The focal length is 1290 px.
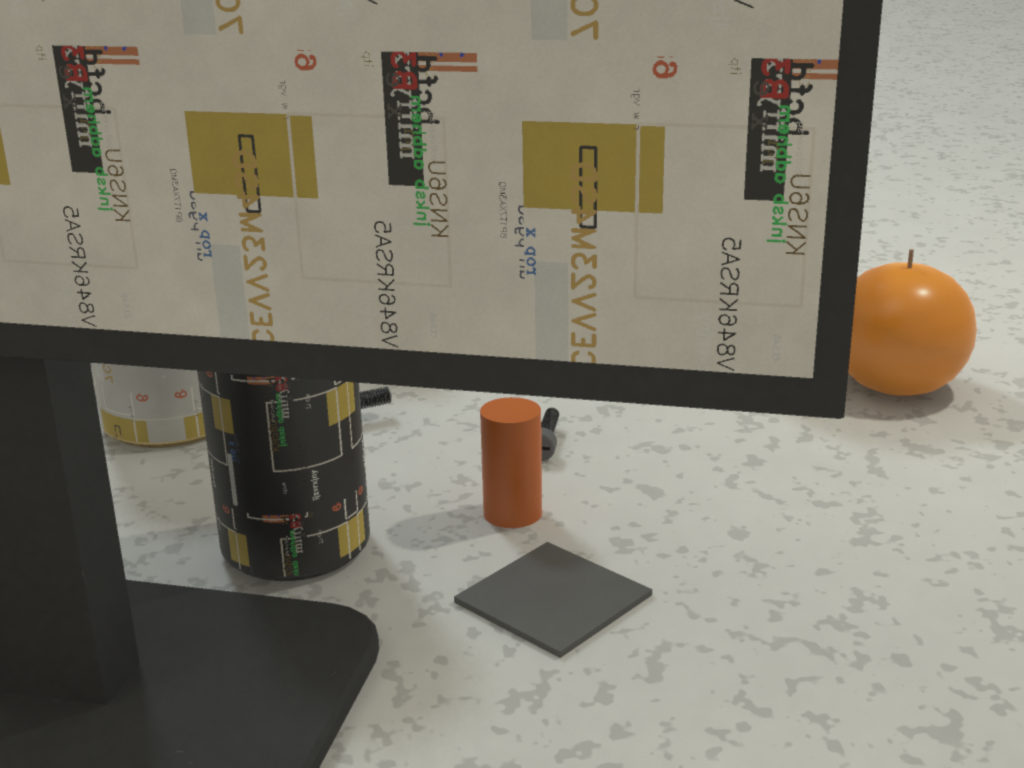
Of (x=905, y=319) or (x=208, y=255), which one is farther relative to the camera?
(x=905, y=319)

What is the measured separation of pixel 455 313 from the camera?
0.357 metres

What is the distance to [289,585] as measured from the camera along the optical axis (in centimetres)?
54.8

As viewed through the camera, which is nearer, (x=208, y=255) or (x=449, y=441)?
(x=208, y=255)

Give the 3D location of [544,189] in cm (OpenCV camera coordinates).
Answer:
(0.8, -5.1, 33.7)

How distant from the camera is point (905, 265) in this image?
2.287ft

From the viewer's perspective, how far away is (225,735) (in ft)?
1.457

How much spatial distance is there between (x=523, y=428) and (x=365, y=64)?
26.0 cm

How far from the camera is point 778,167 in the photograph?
0.322m

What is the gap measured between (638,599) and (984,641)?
135 millimetres

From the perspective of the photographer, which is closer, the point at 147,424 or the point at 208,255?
the point at 208,255

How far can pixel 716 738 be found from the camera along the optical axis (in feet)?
1.485

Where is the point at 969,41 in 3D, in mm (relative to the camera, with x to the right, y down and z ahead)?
(624, -467, 1762)

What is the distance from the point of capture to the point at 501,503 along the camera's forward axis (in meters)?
0.584

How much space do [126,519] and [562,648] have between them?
0.750 ft

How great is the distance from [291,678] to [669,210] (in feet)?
0.787

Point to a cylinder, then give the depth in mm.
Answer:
(511, 462), 575 mm

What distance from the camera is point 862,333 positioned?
68.3cm
